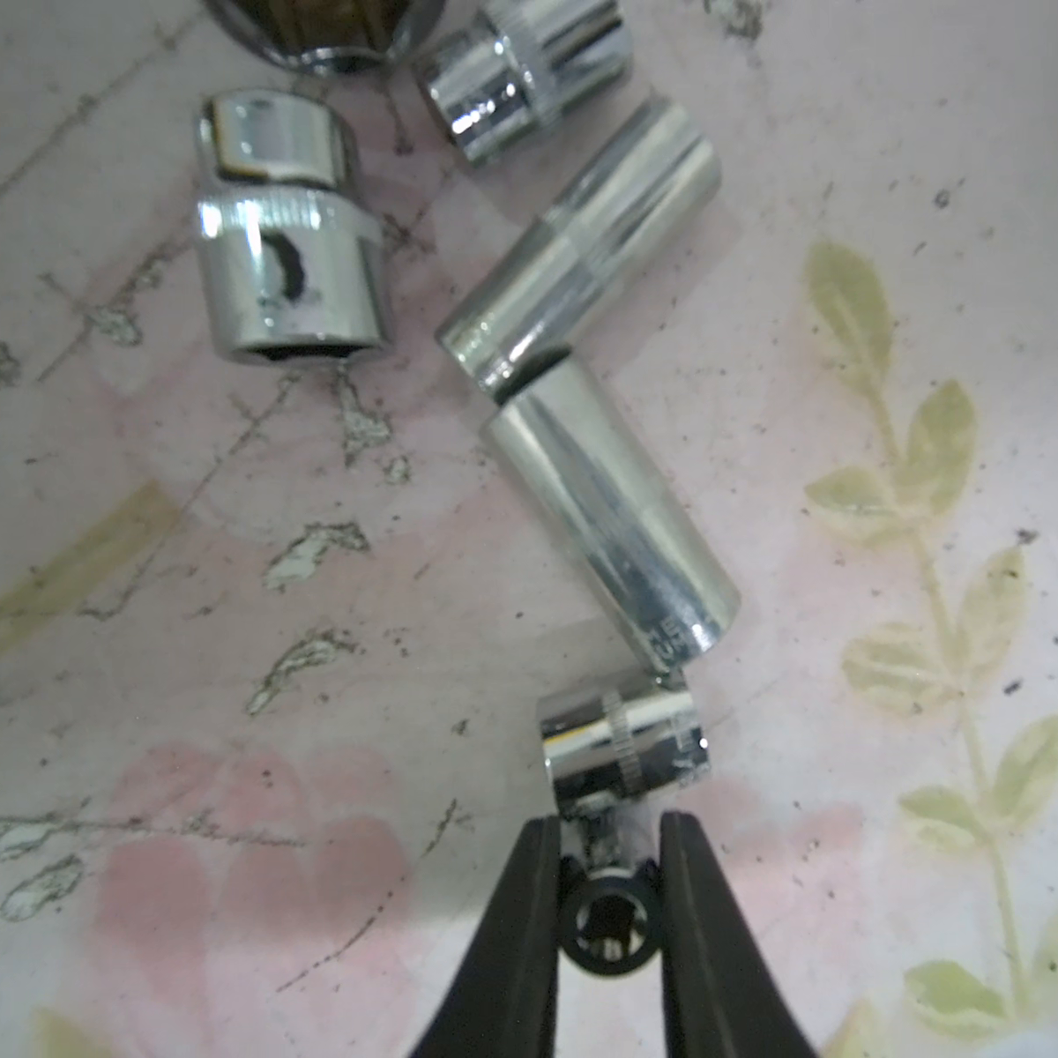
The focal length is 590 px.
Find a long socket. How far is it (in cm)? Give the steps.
Position in the image: (608, 524)
Opposite edges: (525, 386), (708, 651)
Apparent span = √((708 - 525)² + (651 - 386)²) = 322 px
True span ≈ 4.7 cm
Depth = focal length × true span / apparent span = 590 × 4.7 / 322 = 8.6 cm
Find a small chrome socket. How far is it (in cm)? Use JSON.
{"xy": [621, 752], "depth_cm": 9.3}
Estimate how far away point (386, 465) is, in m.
0.10
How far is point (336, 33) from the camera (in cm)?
8.3
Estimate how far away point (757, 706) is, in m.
0.11
